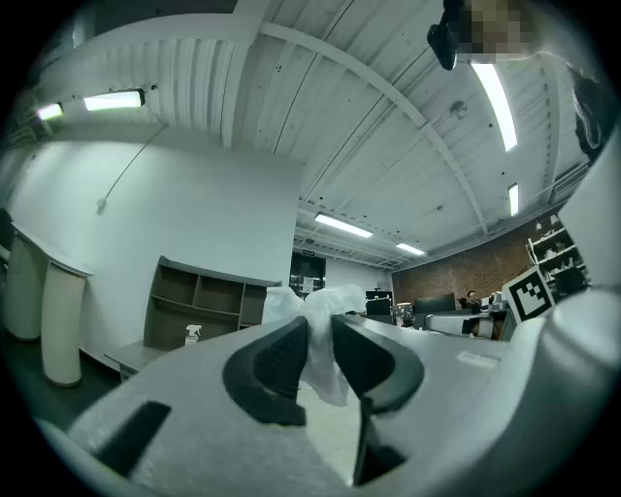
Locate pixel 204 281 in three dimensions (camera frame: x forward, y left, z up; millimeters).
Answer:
(882, 761, -232)

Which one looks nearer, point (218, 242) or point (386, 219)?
point (218, 242)

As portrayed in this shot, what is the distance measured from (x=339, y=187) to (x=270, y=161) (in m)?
1.108

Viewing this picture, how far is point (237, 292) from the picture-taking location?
975mm

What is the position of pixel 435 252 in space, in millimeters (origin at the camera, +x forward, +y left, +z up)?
(4084, -4114, -159)

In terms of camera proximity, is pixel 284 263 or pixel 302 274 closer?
pixel 284 263

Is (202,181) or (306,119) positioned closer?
(202,181)

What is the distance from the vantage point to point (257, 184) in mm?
1372

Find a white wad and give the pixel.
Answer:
(320,331)

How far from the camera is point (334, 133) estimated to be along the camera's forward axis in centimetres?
140.7

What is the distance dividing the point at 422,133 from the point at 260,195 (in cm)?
184.5

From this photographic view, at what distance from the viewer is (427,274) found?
4.166 meters

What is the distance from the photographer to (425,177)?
176.8cm

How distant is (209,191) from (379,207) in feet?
8.546

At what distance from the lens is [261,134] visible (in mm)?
1414

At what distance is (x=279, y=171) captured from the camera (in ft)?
5.157

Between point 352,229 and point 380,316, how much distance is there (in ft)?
5.308

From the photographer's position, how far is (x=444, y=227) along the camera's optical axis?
288.6 cm
